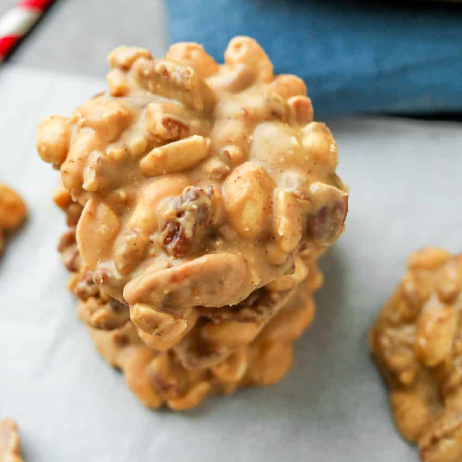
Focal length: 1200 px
(1) Pixel 239,153 to the stack of nut clusters at 195,217, how far? Report lengths in millimetres.
Solution: ~17 mm.
(2) Along the viewing direction, how far away is pixel 199,150? Report lengths in millimetres.
Solution: ~206 mm.
(3) Give the depth of pixel 239,153 relative to the camera. Report lengths in millimetres.
Solution: ~208 mm.
(4) Range to the stack of nut clusters? Report lengths in millimetres.
Solution: ~198 mm.
(5) Say the depth of pixel 395,324. Report lengths in millimetres.
Solution: ~241 mm.
